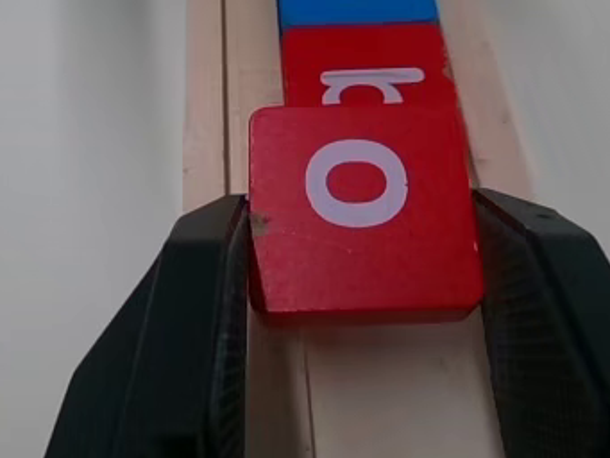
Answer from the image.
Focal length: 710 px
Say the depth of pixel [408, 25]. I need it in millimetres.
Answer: 124 mm.
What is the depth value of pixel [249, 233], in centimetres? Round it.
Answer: 9 cm.
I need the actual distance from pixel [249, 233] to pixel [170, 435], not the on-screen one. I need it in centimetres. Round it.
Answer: 4 cm.
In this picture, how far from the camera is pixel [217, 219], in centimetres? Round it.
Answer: 9 cm.
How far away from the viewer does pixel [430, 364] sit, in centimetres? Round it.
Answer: 10 cm.
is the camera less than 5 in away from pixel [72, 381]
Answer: Yes.
